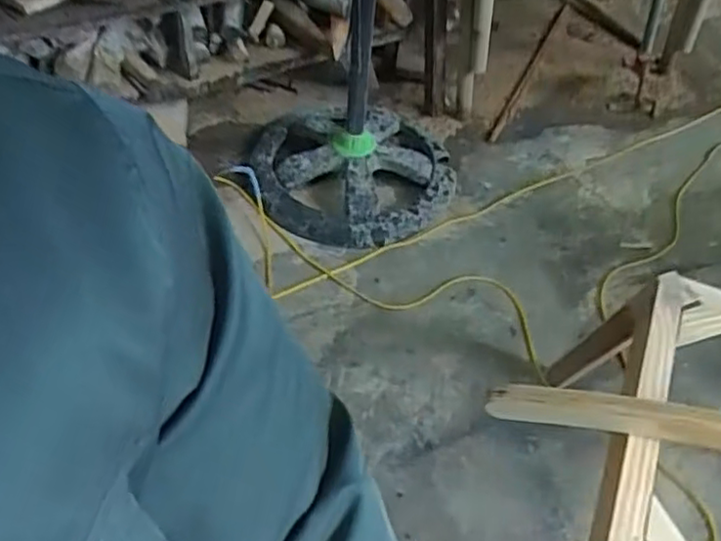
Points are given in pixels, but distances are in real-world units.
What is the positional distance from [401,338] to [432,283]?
19.2 centimetres

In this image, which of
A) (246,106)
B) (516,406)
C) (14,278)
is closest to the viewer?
(14,278)

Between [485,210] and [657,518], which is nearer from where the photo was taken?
[657,518]

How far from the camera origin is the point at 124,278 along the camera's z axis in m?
0.183

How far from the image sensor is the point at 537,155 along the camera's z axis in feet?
5.494

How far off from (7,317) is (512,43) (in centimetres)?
203.1

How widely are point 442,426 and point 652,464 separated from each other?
1.571 feet

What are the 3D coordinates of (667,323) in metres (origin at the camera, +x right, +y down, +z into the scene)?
(0.397, 0.069, 0.870)

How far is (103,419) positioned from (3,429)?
2.6 centimetres

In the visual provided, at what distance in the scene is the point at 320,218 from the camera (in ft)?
4.674

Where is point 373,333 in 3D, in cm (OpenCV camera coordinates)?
(2.5, 12.0, 128.8)

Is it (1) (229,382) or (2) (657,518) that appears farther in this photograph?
(2) (657,518)

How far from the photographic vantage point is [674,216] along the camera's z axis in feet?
5.478

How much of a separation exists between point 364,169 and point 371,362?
17.14 inches

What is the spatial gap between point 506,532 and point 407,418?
242 mm

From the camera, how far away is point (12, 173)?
174mm

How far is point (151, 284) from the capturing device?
0.191 metres

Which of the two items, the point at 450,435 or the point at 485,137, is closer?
the point at 450,435

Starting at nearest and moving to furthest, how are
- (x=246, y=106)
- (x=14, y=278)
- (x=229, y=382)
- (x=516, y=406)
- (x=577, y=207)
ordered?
(x=14, y=278), (x=229, y=382), (x=516, y=406), (x=577, y=207), (x=246, y=106)

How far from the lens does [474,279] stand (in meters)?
1.379

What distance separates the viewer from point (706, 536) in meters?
1.090

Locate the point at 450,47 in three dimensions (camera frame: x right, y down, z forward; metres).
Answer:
(0.260, -0.643, 1.940)

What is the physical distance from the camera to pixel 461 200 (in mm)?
1497
